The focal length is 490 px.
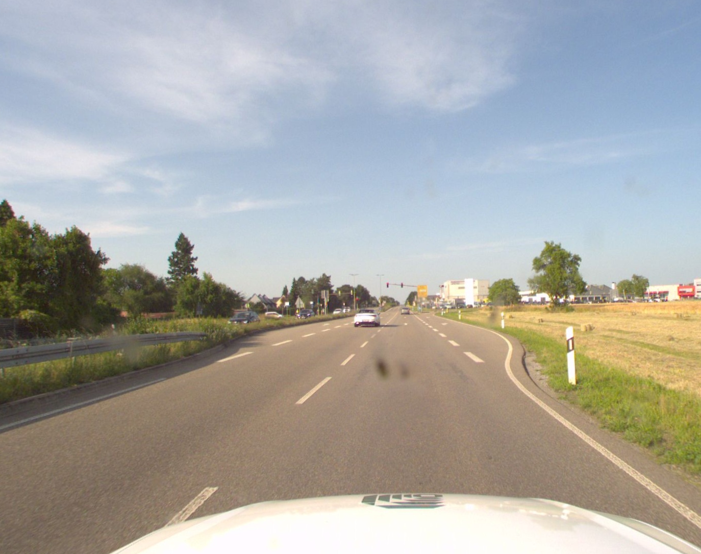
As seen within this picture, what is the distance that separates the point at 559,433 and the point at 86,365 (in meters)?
9.11

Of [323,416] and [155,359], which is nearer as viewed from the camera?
[323,416]

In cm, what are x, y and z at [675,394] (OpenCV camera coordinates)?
(568, 201, 799)

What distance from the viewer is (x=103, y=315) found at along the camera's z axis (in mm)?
53140

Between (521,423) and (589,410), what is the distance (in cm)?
125

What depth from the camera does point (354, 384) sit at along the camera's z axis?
31.8ft

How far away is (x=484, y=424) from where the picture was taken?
6.06 metres

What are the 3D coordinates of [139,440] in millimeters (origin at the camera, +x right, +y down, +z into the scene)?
(-2398, 1869, 5868)

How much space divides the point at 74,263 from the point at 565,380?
140 feet

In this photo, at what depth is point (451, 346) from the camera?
1851 centimetres

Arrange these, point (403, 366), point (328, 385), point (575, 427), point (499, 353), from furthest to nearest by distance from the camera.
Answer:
1. point (499, 353)
2. point (403, 366)
3. point (328, 385)
4. point (575, 427)

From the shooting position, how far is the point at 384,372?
37.3 feet

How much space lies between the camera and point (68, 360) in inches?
406

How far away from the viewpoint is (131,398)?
8.81 metres

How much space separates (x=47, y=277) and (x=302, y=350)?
31687 millimetres

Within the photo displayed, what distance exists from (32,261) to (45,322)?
5580 mm

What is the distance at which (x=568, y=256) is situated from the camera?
60221 mm

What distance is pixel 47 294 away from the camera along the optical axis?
136ft

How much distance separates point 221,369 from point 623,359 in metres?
12.0

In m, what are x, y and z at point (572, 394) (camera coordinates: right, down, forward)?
(3.76, 1.95, 7.91)

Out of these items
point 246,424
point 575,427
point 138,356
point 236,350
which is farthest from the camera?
point 236,350

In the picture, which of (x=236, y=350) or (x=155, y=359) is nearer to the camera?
(x=155, y=359)

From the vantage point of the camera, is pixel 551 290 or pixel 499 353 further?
pixel 551 290
